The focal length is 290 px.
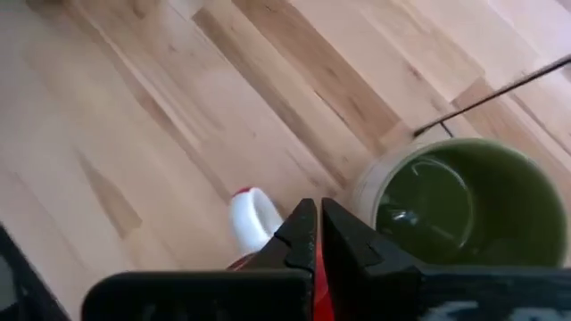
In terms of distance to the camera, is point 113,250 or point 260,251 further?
point 113,250

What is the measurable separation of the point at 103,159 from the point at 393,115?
0.315 m

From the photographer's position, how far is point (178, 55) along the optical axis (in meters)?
0.315

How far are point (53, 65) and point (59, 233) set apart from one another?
0.194 metres

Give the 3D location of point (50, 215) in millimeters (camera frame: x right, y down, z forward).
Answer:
(-273, 61, 323)

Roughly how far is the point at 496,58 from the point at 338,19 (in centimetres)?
15.7

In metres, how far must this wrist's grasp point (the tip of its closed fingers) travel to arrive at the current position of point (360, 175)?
0.184

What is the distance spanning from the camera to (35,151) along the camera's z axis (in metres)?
0.330

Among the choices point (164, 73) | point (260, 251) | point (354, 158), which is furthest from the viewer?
point (164, 73)

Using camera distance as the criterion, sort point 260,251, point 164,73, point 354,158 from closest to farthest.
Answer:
point 260,251
point 354,158
point 164,73

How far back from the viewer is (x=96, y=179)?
1.046ft

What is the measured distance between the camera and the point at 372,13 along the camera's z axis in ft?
0.954

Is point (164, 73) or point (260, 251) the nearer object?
point (260, 251)

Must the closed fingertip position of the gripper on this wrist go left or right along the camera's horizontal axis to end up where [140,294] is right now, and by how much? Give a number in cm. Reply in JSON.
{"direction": "left", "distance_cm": 2.9}

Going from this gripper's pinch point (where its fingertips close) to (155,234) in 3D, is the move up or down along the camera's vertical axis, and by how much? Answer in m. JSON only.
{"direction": "down", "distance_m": 0.060}

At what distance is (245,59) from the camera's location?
0.305m

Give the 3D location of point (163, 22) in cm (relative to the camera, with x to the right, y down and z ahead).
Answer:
(-14.2, -15.4, 31.9)

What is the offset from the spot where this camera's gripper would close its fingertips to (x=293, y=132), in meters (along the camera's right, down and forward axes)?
(-0.009, -0.048, 0.186)

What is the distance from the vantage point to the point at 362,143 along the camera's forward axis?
286 mm

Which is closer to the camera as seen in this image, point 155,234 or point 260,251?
point 260,251

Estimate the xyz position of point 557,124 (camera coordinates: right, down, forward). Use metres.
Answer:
(0.246, -0.034, 0.265)

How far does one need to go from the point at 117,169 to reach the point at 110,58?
0.128 m

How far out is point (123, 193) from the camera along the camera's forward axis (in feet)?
1.030

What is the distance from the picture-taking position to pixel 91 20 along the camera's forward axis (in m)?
0.330

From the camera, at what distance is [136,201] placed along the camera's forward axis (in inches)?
12.28

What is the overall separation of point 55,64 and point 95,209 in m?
0.176

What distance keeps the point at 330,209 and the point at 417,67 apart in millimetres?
245
